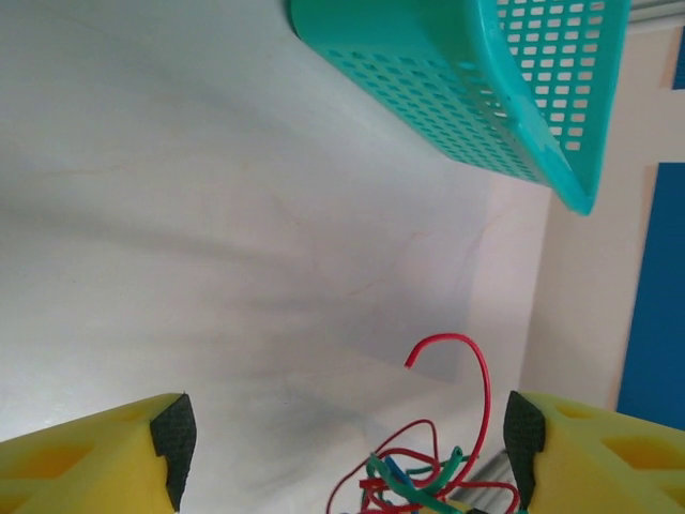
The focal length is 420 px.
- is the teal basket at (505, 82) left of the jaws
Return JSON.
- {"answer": false}
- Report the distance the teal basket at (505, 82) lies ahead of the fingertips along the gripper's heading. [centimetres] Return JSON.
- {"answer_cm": 7.1}
